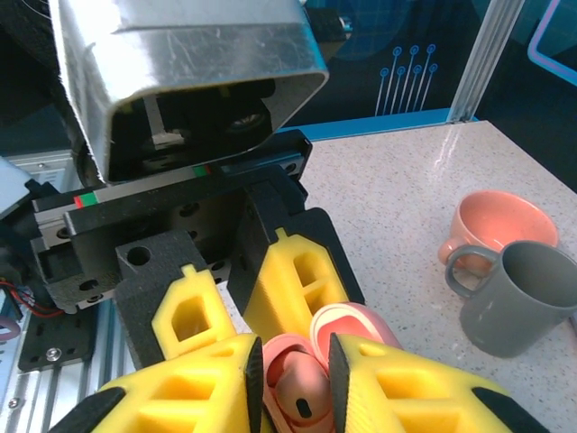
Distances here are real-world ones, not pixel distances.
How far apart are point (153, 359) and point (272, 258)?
0.044 metres

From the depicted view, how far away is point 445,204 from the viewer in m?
0.568

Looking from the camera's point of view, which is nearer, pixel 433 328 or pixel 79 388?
pixel 79 388

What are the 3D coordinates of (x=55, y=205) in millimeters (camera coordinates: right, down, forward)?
(-66, -4, 98)

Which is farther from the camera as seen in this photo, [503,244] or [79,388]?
[503,244]

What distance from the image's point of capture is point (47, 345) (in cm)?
37.5

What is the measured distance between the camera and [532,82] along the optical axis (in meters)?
0.646

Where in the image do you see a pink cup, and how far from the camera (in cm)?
[496, 226], 48.6 cm

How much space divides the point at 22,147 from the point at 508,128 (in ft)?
3.020

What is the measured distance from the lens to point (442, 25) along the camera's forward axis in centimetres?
66.4

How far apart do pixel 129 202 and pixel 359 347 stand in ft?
0.241

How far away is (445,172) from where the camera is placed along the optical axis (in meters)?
0.625

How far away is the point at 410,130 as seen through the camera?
28.37 inches

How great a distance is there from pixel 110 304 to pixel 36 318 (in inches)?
2.98

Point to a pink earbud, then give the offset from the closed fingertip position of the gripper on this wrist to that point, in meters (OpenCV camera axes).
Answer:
(293, 392), offset (0.000, 0.011, 0.000)

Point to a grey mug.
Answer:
(527, 292)

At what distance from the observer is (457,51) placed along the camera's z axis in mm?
712

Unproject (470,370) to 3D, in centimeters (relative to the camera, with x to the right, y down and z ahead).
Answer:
(19.7, 16.4, 38.2)

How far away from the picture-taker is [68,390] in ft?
1.167

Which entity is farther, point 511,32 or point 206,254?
point 511,32
